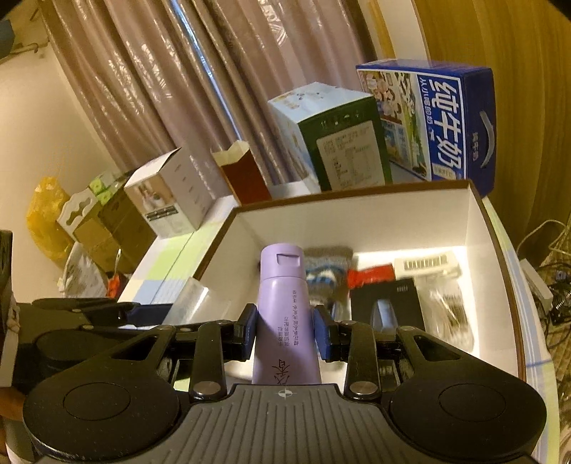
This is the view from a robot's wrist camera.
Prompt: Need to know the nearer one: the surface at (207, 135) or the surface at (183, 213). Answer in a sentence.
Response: It's the surface at (183, 213).

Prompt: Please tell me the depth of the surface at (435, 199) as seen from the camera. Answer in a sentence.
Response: I'd say 11.5 inches.

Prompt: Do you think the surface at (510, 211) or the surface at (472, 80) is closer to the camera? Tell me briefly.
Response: The surface at (472, 80), I think.

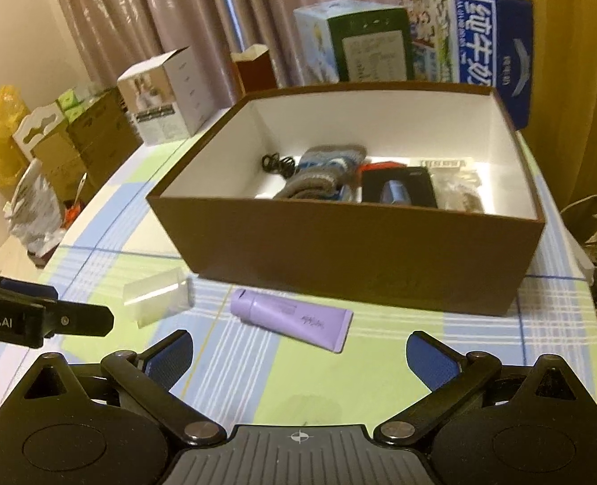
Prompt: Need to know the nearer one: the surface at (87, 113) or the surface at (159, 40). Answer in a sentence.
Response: It's the surface at (87, 113).

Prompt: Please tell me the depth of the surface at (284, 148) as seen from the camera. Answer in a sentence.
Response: I'd say 19.7 inches.

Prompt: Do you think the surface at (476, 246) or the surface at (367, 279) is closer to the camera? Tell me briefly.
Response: The surface at (476, 246), I think.

